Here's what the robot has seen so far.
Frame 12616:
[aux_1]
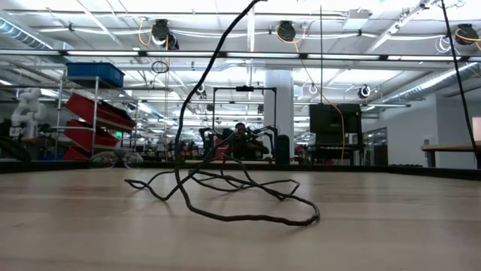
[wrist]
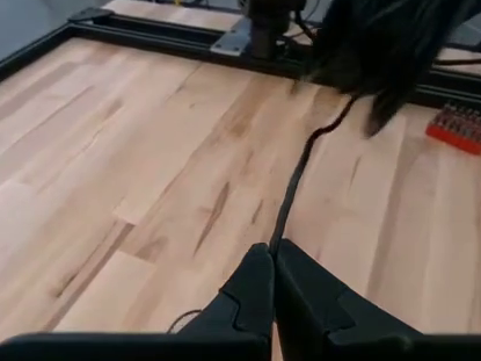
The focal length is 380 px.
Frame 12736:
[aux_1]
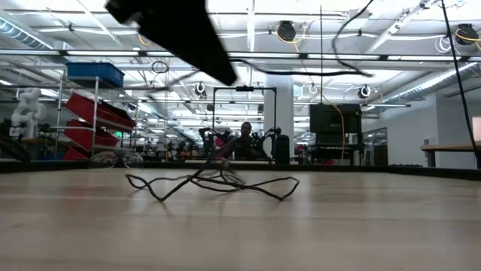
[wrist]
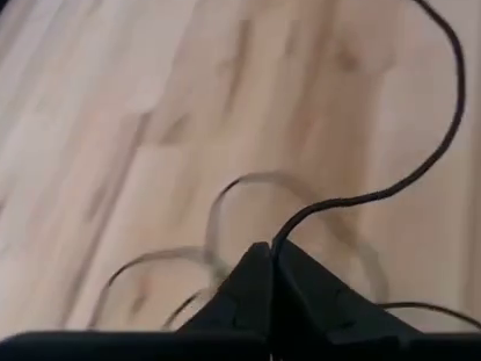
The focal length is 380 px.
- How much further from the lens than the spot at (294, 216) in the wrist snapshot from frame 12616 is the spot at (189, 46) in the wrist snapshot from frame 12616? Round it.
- 0.23 meters
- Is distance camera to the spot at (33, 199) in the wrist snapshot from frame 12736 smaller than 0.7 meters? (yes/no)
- Yes
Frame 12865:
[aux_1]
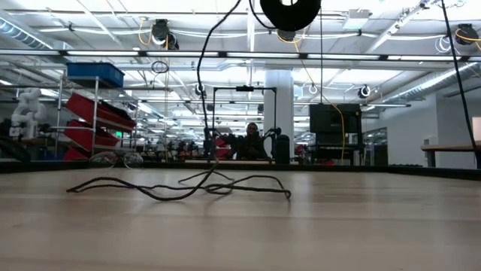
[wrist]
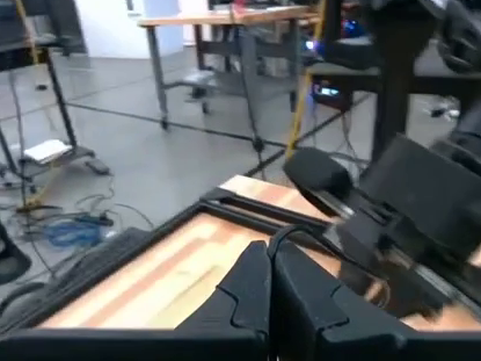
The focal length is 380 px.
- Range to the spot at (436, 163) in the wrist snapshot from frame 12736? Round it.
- 0.20 meters
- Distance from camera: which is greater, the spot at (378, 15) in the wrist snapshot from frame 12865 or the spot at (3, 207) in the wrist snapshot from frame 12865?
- The spot at (3, 207) in the wrist snapshot from frame 12865
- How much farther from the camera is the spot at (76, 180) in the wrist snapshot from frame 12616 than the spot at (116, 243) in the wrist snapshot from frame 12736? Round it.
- 0.16 meters
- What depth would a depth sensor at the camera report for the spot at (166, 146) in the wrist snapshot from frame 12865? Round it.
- 3.26 meters
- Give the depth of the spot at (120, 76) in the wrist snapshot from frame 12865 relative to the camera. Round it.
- 5.45 meters
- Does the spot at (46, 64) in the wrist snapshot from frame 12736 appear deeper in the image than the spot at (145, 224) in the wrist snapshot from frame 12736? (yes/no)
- Yes
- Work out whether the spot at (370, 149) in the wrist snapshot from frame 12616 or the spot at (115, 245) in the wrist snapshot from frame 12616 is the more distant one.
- The spot at (370, 149) in the wrist snapshot from frame 12616
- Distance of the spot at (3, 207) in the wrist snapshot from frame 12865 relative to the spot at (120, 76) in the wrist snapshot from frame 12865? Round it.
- 3.39 meters
